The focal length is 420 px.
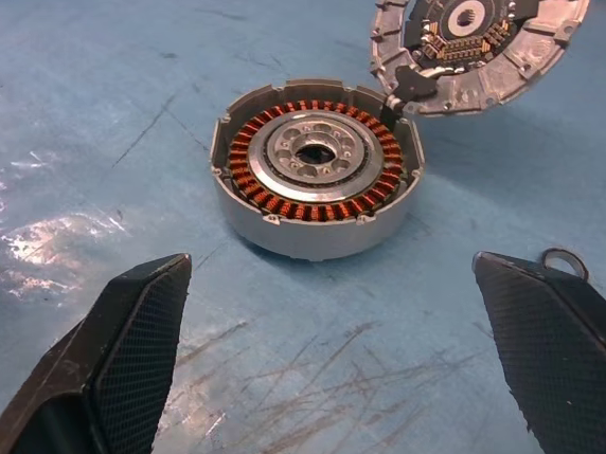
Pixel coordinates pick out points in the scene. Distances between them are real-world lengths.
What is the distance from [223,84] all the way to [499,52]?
0.159 meters

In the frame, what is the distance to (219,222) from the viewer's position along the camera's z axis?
0.195 metres

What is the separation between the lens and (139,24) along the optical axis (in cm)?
30.5

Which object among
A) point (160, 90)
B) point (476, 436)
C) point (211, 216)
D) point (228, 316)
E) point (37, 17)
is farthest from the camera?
point (37, 17)

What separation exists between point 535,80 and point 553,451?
139 millimetres

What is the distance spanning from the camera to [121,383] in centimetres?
6.5

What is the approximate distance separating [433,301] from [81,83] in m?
0.247

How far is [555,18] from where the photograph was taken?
15.9 cm

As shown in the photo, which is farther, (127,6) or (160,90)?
(127,6)

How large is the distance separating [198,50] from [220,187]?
0.159 metres

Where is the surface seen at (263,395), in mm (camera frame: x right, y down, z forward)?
(-14, 61, 151)

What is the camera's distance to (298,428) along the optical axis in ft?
0.477

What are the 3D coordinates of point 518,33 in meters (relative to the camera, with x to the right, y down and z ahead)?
(0.085, -0.077, 0.167)

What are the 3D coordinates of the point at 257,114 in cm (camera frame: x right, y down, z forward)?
(-2.2, -5.6, 20.8)

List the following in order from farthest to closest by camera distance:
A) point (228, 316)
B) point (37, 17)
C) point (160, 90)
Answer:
point (37, 17)
point (160, 90)
point (228, 316)

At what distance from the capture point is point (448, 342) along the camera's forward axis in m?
0.163

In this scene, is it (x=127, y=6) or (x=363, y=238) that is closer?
(x=363, y=238)

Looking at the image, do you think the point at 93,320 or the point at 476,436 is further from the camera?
the point at 476,436

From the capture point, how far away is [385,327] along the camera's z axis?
0.543 ft

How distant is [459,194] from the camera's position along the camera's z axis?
0.681 feet

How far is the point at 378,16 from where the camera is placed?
208 millimetres

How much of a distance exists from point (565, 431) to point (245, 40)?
0.954ft

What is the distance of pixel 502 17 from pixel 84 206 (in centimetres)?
20.6
